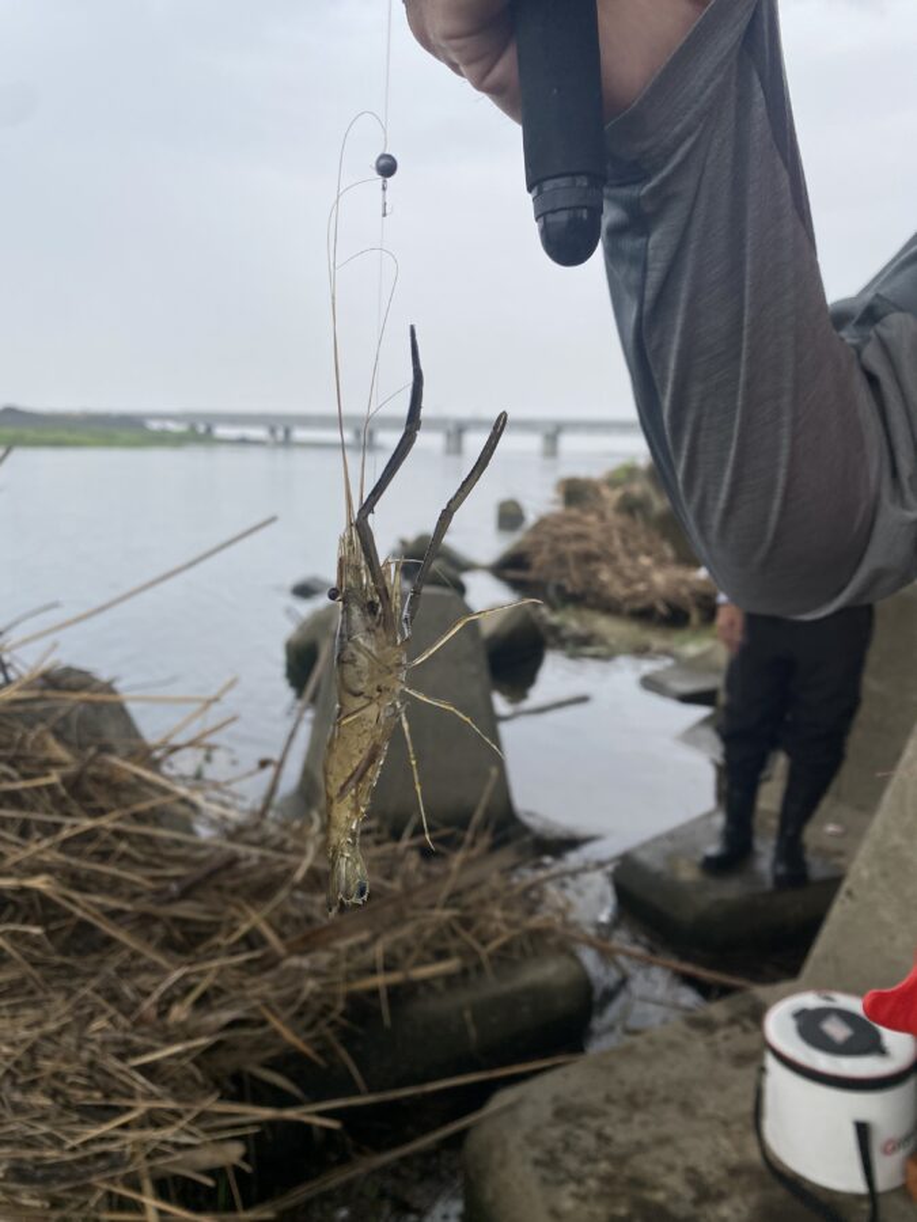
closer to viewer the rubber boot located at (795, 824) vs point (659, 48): Point (659, 48)
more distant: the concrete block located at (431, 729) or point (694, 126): The concrete block located at (431, 729)
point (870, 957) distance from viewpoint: 2.94m
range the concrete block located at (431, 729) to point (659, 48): 2.57m
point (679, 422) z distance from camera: 1.88m
